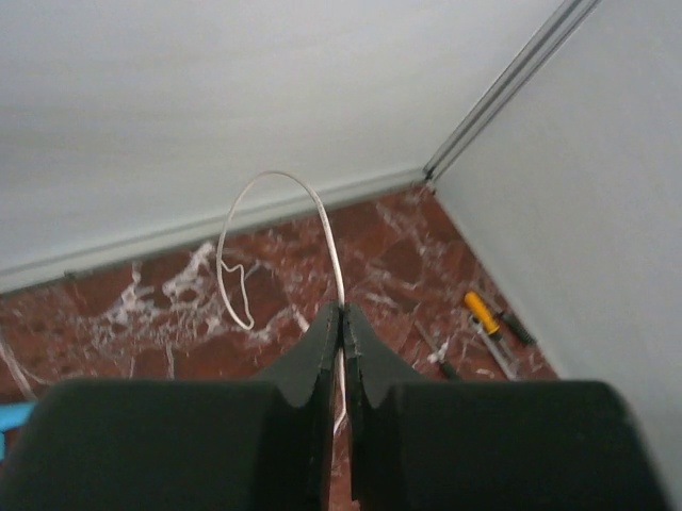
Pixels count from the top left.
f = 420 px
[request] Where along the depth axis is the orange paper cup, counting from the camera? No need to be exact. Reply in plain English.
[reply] I don't see an orange paper cup.
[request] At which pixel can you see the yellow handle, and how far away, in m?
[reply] [480, 311], 0.67 meters
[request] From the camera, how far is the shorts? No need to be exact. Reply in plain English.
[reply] I can't spot any shorts.
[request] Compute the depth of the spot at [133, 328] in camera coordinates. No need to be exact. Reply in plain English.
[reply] About 0.47 meters.
